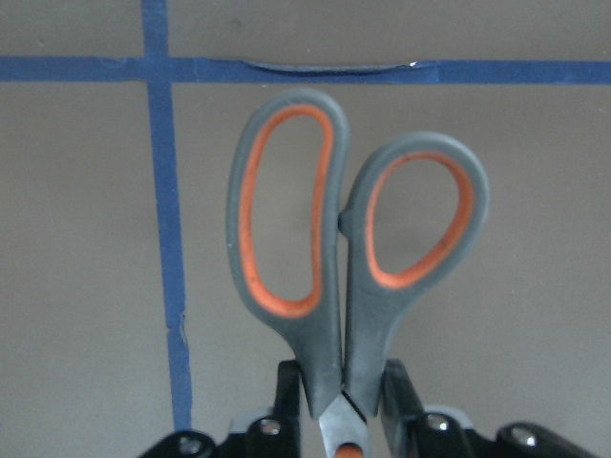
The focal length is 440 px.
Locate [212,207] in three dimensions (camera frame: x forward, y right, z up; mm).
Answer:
(197, -42, 10)

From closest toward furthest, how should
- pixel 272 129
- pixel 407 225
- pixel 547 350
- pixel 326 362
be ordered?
pixel 326 362 → pixel 272 129 → pixel 407 225 → pixel 547 350

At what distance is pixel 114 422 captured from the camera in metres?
0.218

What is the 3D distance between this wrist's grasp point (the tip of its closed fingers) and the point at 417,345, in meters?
0.074

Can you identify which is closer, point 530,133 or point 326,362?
point 326,362

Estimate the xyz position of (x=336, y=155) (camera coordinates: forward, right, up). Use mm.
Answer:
(174, 12, 30)

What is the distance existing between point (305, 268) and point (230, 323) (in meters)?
0.045

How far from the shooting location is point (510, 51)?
19.1 cm

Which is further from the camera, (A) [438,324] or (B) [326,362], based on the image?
(A) [438,324]

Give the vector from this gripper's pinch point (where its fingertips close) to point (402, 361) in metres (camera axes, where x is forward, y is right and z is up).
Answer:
(0.061, 0.036, -0.008)

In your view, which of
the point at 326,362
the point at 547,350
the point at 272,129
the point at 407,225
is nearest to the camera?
the point at 326,362

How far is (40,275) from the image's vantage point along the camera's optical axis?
0.199m

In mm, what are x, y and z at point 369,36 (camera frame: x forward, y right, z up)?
(186, 27, 81)

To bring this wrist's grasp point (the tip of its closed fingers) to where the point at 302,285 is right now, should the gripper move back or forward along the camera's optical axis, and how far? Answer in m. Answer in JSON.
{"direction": "forward", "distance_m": 0.045}

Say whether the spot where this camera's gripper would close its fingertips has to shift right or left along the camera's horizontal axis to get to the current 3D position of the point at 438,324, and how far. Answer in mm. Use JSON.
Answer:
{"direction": "right", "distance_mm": 53}

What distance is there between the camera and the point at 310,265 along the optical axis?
20.4 centimetres

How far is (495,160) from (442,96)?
0.039m

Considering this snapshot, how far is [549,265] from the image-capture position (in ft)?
0.708

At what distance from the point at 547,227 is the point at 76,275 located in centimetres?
22.0

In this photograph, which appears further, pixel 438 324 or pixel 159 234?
pixel 438 324

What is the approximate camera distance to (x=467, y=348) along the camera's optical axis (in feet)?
0.731

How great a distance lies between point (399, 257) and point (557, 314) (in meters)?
0.088

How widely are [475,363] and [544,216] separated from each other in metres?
0.080

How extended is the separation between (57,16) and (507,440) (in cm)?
21.1

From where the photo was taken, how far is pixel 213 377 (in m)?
0.216

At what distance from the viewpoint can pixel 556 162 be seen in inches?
8.04

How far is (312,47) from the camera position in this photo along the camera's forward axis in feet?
0.608
